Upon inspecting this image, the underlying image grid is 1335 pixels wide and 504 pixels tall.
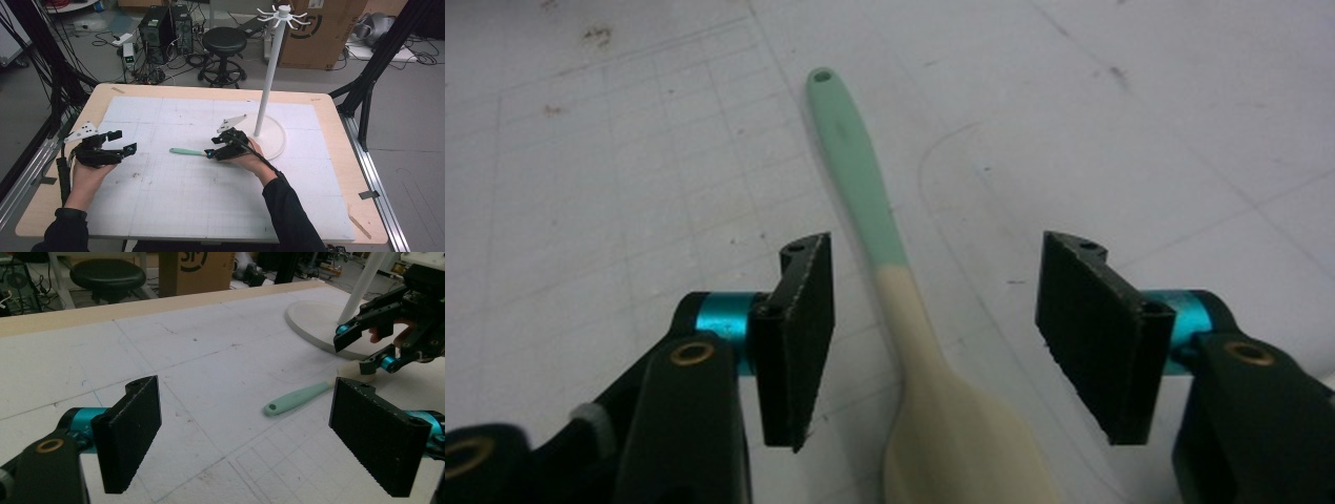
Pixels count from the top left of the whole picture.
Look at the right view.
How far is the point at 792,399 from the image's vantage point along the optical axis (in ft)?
0.234

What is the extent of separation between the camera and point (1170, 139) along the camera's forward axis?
0.169 m

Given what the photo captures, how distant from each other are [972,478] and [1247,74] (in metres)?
0.192

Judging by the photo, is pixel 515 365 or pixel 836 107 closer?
pixel 515 365

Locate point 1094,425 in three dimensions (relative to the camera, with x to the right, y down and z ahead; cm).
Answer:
(5.4, 4.6, 11.9)

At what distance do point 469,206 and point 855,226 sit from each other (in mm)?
154

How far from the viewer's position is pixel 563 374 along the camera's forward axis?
13.8 centimetres

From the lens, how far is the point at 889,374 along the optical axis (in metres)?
0.131

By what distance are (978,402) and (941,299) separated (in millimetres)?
33

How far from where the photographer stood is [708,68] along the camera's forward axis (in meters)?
0.213

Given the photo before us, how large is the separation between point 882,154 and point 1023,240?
0.207 feet

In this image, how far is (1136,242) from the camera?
0.147 m

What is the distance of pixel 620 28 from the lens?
23.5 centimetres

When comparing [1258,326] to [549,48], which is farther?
[549,48]

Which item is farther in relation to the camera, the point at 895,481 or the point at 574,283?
the point at 574,283

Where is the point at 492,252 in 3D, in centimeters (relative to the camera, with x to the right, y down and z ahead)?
(-14.5, 0.1, 16.5)

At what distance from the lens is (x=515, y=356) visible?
143mm

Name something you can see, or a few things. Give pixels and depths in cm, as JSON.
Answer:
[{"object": "spoon", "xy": [907, 347], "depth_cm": 13.3}]
